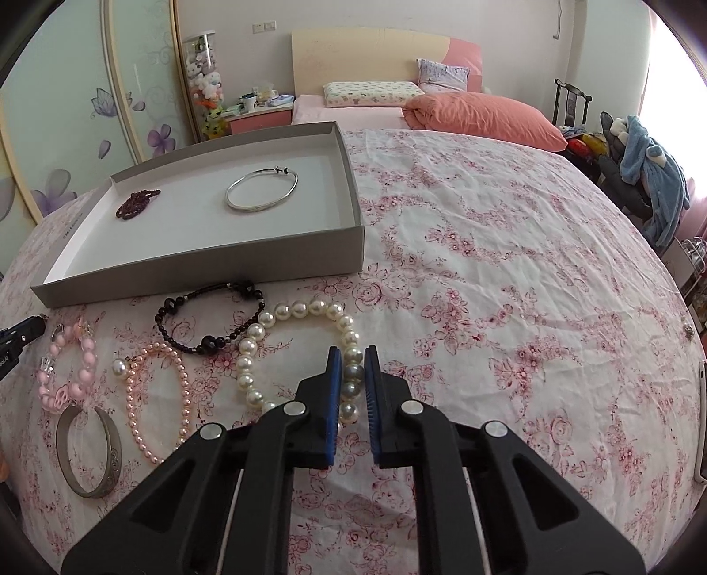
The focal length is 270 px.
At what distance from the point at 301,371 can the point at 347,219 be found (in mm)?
110

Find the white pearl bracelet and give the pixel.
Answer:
(296,350)

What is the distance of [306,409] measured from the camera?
0.077 metres

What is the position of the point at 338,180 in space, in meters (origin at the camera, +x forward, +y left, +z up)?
(0.226, 0.012, 0.093)

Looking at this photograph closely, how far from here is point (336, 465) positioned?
0.097 meters

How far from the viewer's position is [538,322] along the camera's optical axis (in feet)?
0.458

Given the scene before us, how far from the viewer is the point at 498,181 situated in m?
0.251

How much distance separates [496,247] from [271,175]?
21.5 cm

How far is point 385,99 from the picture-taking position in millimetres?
1393

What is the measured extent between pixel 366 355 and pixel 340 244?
62 millimetres

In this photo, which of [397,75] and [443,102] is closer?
[443,102]

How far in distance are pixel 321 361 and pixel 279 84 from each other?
7.371 feet

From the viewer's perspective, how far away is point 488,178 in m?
0.251

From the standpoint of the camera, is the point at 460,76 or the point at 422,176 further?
the point at 460,76

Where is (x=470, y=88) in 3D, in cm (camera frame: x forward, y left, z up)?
(161.6, -95.2, 160.0)

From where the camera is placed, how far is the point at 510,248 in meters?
0.181

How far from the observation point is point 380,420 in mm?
75

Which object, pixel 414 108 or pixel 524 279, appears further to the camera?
pixel 414 108
